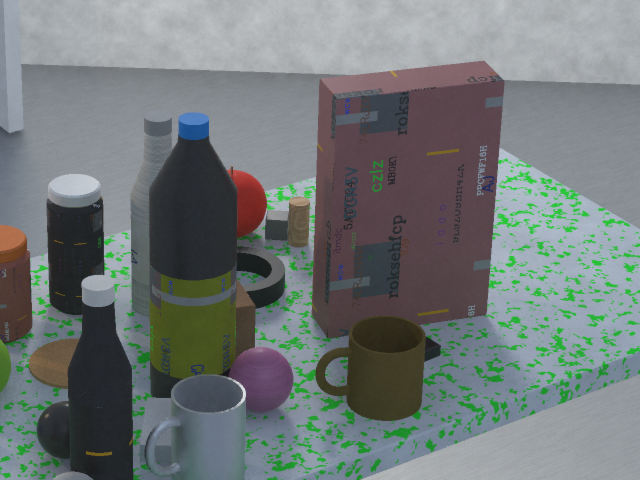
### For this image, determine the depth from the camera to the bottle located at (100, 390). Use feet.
6.6 ft.

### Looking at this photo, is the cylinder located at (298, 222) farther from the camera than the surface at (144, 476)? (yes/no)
yes

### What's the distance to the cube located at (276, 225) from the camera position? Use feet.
8.4 ft from the camera.

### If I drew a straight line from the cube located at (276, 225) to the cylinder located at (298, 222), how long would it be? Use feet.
Roughly 0.1 ft in a straight line.

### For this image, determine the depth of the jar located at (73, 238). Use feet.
Estimated at 7.7 ft.

